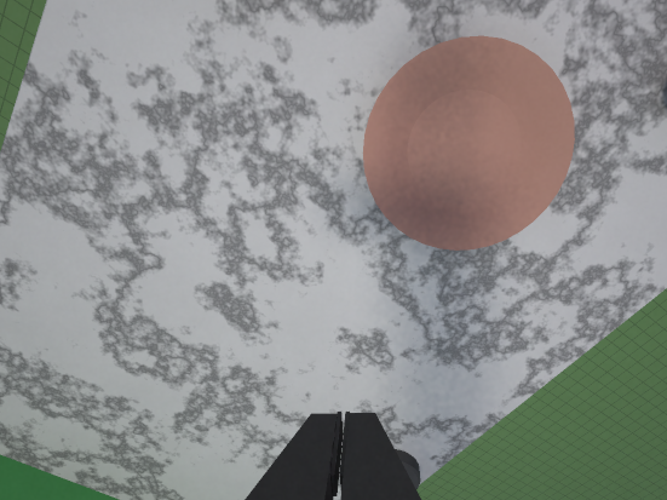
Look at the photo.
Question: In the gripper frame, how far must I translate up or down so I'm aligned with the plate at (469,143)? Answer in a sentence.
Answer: The TCP, moving up or down in the tool frame to center on the plate, needs to go 0.4 inches up.

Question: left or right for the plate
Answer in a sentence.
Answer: To bring the tool in line with the plate, nudge it right.

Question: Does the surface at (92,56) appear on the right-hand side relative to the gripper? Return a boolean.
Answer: False

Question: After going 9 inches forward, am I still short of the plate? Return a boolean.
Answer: True

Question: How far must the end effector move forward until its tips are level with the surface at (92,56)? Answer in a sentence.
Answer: The forward offset of the surface at (92,56) from the gripper's fingertips along the approach axis is 11.9 inches.

